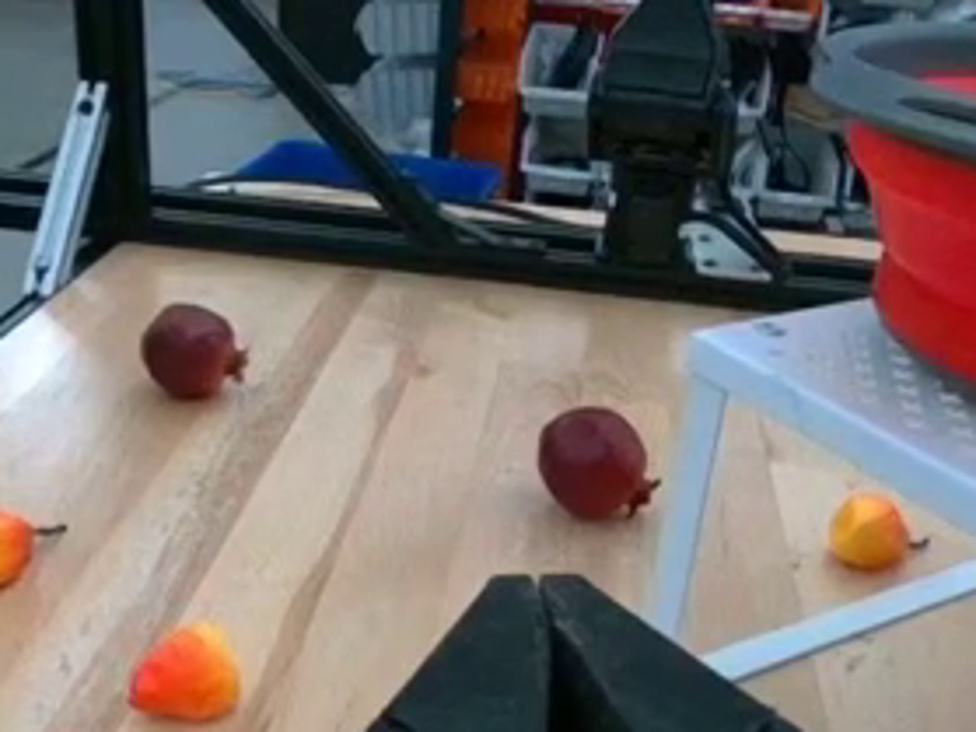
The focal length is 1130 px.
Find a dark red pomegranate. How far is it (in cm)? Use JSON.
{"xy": [599, 478], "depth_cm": 48.4}
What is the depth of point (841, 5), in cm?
225.6
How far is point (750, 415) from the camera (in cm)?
60.2
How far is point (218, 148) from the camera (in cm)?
389.1
